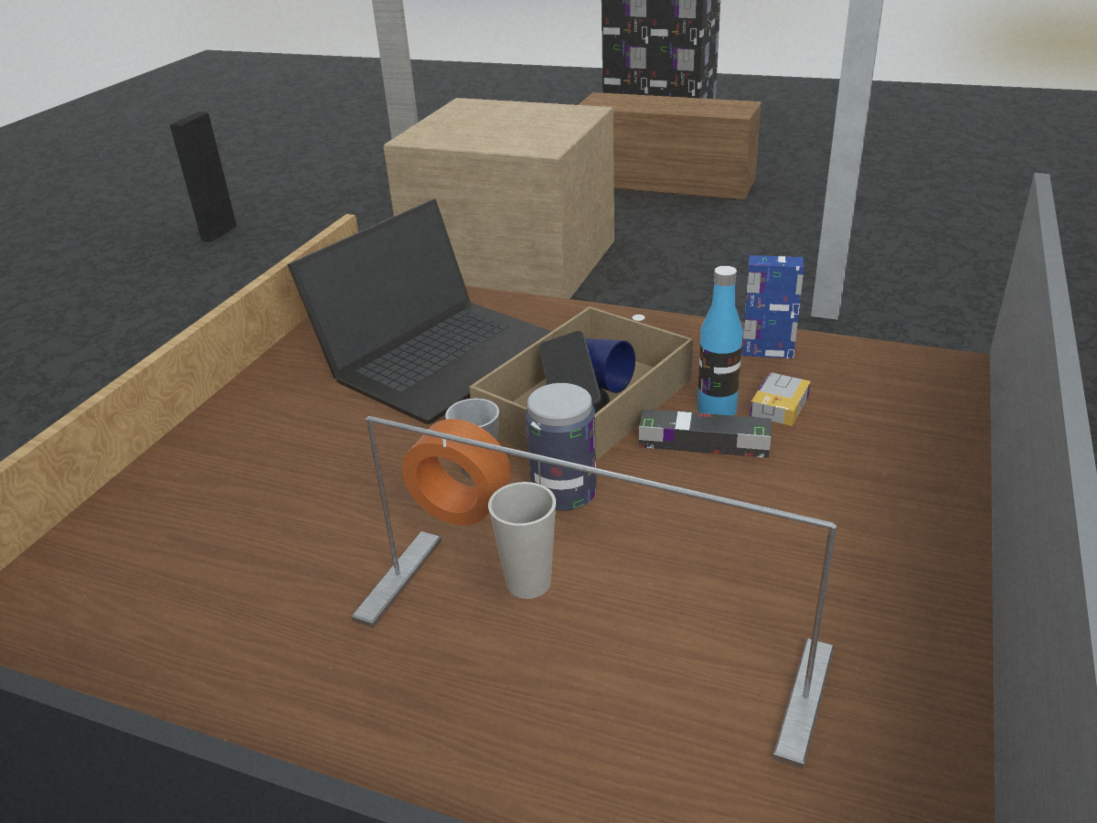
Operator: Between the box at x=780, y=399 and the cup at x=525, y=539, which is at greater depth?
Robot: box
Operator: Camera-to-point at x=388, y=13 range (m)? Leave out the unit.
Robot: 3.93
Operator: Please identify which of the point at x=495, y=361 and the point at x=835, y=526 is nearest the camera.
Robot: point at x=835, y=526
